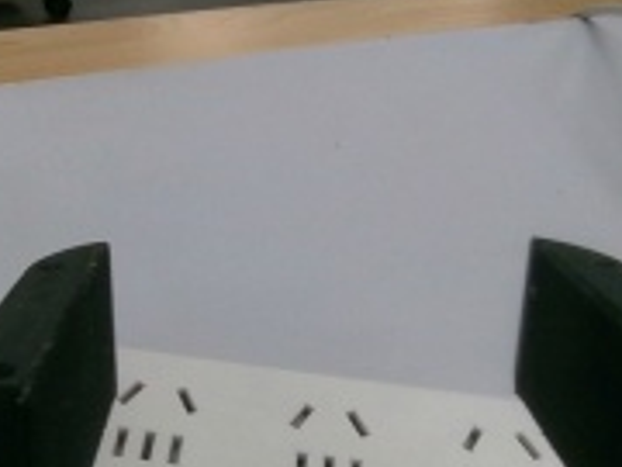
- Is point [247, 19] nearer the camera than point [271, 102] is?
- no
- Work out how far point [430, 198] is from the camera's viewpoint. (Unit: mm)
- The scene depth at point [430, 198] is 309 mm.
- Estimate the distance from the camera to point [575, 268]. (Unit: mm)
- Looking through the camera, point [575, 268] is about 99 mm away.
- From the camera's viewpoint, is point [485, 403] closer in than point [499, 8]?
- yes
